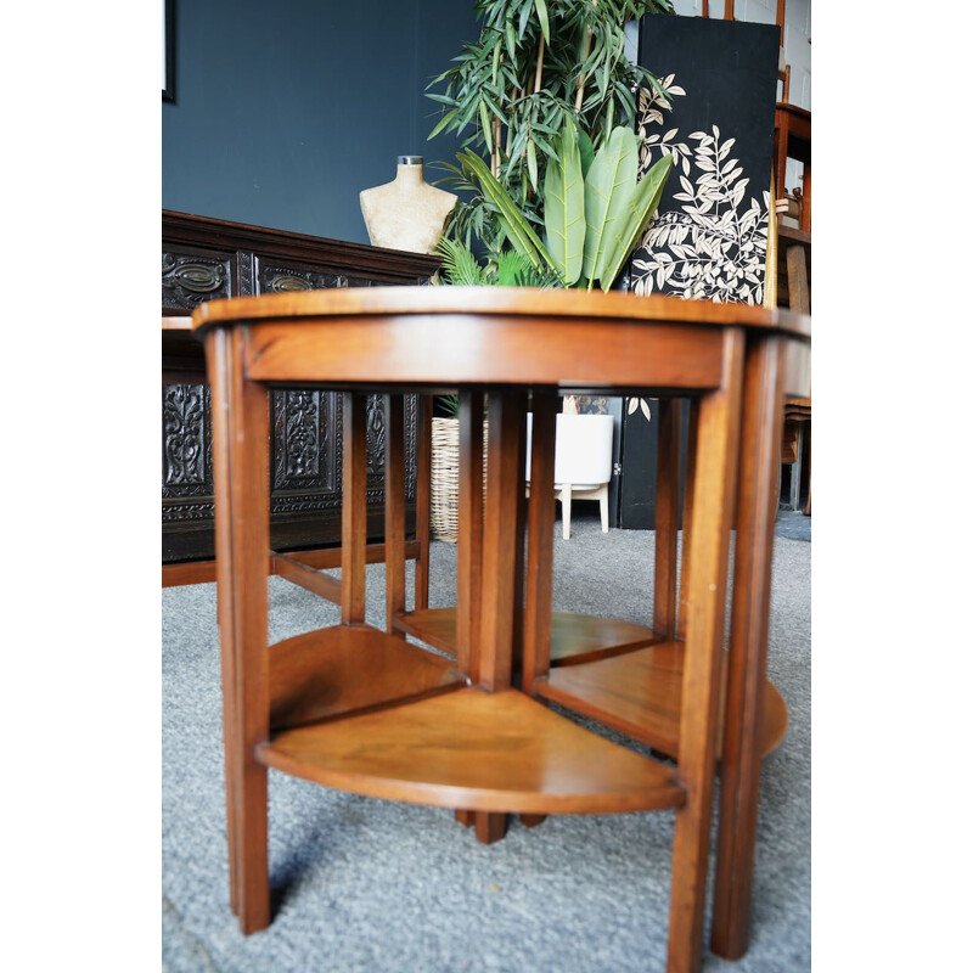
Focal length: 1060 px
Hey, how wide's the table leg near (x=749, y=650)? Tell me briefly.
I'd put it at 3 centimetres.
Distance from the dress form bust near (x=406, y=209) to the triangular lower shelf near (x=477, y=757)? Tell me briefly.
Roughly 187 centimetres in a straight line.
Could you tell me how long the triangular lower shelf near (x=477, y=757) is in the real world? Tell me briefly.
Roughly 40 centimetres.
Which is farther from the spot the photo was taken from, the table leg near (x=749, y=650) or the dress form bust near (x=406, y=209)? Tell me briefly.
the dress form bust
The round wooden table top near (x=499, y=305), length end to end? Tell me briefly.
Approximately 55 centimetres.
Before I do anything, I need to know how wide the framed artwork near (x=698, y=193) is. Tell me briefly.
Best guess: 35 centimetres.
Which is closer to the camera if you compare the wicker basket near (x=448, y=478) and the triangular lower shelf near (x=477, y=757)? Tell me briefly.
The triangular lower shelf is in front.
